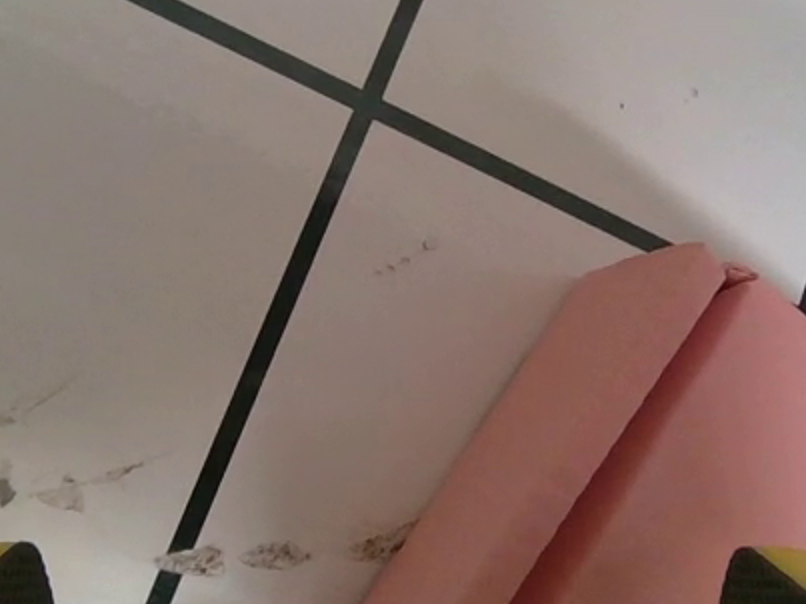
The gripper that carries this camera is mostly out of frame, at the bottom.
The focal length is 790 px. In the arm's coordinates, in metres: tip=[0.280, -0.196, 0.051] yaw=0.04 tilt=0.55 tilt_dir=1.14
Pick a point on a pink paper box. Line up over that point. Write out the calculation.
Pink paper box: pixel (683, 421)
Where the gripper would land: (313, 497)
Gap right in the image ≈ 0.043 m
Gap up in the image ≈ 0.017 m
Image right, in the arm's axes = (cos(yaw), sin(yaw)) = (cos(0.04), sin(0.04)) = (0.999, 0.040)
Image up, in the arm's axes = (-sin(yaw), cos(yaw)) = (-0.040, 0.999)
Move = gap right × image right + gap up × image up = 0.043 × (0.999, 0.040) + 0.017 × (-0.040, 0.999) = (0.042, 0.019) m
Goal = tip + move = (0.280, -0.196) + (0.042, 0.019) = (0.322, -0.177) m
Distance to move = √(0.042² + 0.019²) = 0.046 m
Lined up to begin with (within 0.02 m)? 0.046 ≥ 0.02, so no
